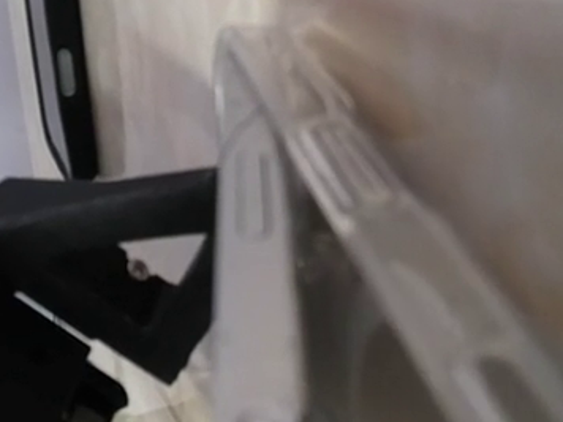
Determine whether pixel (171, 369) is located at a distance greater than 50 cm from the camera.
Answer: No.
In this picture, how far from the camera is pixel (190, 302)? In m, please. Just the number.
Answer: 0.189
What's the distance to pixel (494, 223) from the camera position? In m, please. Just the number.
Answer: 0.095
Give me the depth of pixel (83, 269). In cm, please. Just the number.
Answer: 19.3
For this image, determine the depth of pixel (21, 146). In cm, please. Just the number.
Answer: 65.2
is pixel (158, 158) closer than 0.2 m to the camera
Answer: No.
